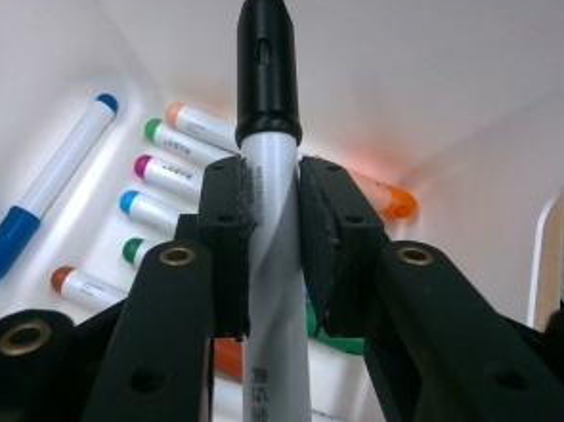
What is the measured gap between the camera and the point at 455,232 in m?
0.214

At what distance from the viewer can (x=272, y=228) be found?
0.098m

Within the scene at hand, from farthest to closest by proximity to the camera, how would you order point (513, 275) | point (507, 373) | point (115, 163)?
point (115, 163) → point (513, 275) → point (507, 373)

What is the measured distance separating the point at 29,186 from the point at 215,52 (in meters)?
0.128

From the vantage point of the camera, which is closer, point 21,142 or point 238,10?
point 238,10

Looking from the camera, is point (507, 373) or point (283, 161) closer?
point (507, 373)

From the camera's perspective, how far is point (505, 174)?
18.5cm

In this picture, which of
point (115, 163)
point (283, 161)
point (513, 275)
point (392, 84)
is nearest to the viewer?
point (283, 161)

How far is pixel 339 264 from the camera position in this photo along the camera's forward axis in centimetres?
8.0

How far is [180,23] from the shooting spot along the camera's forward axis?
7.94 inches

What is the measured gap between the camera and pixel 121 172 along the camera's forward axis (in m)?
0.242

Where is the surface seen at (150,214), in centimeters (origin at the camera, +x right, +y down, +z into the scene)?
(-7.3, 0.2, 22.5)

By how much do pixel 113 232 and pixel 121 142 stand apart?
0.059 meters

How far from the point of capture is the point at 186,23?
0.201 m

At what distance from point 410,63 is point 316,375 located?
15.5 cm

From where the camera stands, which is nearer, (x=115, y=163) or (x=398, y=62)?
(x=398, y=62)

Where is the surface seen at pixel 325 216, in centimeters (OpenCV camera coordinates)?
(0.9, 0.1, 8.4)

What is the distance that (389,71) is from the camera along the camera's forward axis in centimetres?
18.8

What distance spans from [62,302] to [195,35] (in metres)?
0.155

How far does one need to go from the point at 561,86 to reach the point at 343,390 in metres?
0.161

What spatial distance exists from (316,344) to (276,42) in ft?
0.523

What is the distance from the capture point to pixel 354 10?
6.65 inches

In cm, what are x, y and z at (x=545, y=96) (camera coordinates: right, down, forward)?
(9.8, -4.3, 16.2)
